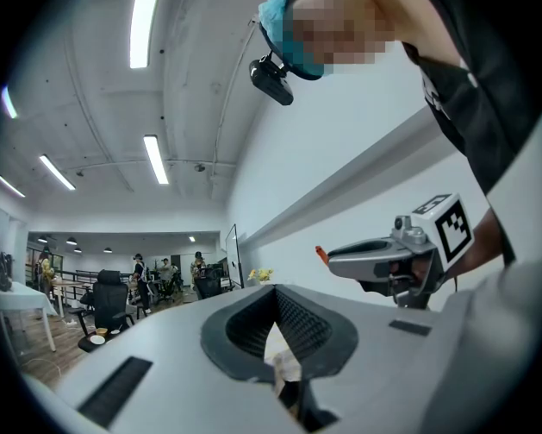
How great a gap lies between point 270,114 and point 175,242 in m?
5.618

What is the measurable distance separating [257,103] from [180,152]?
1.675 meters

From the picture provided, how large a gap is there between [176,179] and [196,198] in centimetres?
84.8

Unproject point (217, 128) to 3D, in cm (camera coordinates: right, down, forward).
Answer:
(-91.1, -150.5, 189.6)

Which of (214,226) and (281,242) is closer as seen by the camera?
(281,242)

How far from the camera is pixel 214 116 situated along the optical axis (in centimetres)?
166.4

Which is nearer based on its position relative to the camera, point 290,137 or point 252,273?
point 290,137

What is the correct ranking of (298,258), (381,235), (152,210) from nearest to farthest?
(381,235)
(298,258)
(152,210)

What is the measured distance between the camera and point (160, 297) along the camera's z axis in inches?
131.88

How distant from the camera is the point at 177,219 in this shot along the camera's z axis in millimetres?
3061

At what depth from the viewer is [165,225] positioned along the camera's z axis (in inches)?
113.27

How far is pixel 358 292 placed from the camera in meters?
0.606

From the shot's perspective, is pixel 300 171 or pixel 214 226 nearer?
pixel 300 171

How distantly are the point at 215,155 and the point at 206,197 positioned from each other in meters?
1.836

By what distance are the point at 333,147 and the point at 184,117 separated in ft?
7.400

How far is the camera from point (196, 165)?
6.909 ft

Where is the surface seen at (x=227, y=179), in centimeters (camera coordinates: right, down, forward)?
(-97.5, -86.2, 281.4)

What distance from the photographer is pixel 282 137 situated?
1.047 metres

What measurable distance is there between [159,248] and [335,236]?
614.7 centimetres

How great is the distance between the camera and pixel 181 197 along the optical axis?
3276 millimetres

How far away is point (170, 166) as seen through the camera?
2.176 metres

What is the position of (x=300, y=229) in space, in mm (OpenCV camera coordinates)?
(251, 111, 1095)

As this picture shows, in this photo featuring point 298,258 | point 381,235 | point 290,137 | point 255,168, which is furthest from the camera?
point 255,168
